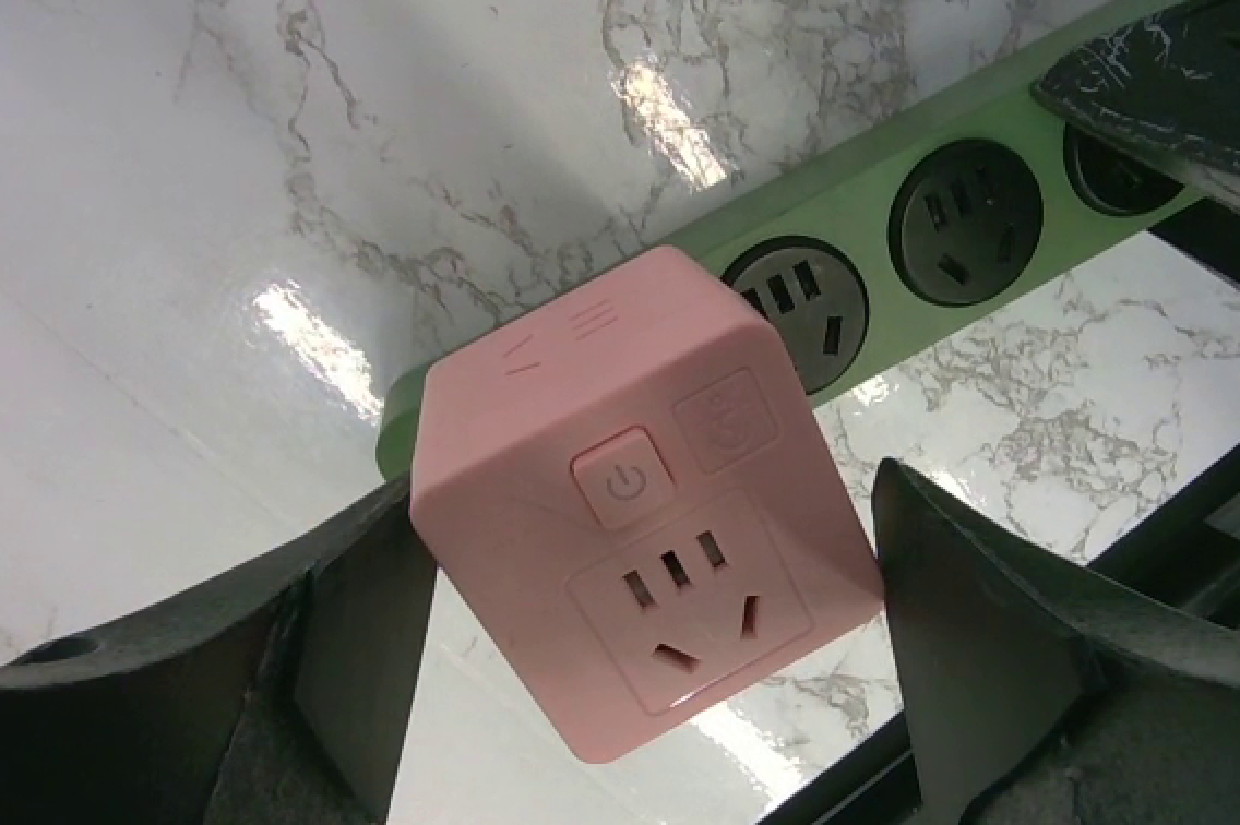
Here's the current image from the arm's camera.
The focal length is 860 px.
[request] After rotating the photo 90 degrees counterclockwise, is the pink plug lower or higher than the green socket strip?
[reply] lower
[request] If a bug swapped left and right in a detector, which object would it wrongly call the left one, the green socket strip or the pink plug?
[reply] the green socket strip
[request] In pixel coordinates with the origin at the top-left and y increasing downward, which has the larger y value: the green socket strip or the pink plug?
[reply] the pink plug
